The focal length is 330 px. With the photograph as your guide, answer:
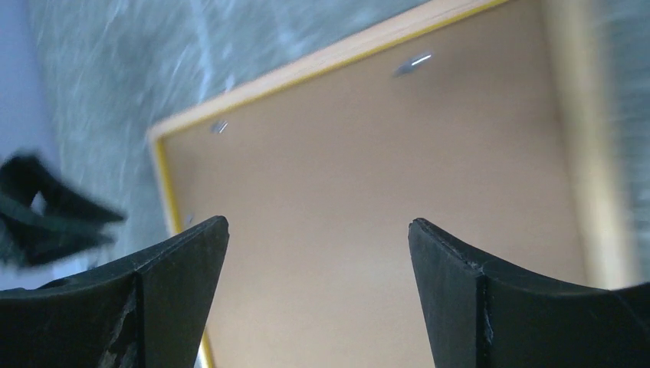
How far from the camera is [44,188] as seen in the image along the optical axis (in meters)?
0.367

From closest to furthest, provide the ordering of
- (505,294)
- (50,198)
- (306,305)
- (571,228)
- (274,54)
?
(505,294), (571,228), (274,54), (306,305), (50,198)

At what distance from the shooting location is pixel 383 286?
0.281 m

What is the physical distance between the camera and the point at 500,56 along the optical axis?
20.8cm

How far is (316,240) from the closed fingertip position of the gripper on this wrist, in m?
0.167

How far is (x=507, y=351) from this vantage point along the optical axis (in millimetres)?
68

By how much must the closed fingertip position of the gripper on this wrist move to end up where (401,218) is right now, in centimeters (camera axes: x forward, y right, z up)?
(11.4, 6.1, -1.0)

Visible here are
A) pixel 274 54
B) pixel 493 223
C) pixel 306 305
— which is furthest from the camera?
pixel 306 305

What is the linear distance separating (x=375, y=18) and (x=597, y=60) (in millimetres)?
143

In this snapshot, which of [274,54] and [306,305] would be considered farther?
[306,305]

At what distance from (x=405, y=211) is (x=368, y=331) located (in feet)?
0.394

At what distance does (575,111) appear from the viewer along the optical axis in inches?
7.58

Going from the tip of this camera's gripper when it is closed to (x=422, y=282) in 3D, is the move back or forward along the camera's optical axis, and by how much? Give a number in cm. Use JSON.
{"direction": "back", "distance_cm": 2.1}

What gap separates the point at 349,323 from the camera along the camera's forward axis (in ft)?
1.009

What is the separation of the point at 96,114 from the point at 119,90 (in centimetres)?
8.7

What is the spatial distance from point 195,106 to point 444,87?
0.907 feet

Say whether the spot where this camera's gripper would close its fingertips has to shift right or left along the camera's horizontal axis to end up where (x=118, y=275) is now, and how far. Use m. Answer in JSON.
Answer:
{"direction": "left", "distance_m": 0.046}

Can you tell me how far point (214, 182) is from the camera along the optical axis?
38.2 cm

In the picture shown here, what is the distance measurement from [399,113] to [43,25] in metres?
0.663

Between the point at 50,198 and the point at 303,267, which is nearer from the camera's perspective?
the point at 303,267

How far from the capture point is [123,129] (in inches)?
18.65

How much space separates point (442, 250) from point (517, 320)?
41 mm

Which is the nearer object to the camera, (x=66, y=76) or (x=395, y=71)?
(x=395, y=71)

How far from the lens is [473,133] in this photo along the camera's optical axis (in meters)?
0.224

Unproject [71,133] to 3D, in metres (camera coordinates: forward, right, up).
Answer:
(0.571, -0.451, 0.085)

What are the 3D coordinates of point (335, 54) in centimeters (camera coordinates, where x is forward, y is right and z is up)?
(27.1, 0.3, 10.5)

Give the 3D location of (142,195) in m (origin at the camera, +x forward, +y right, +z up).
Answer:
(0.476, -0.272, -0.019)
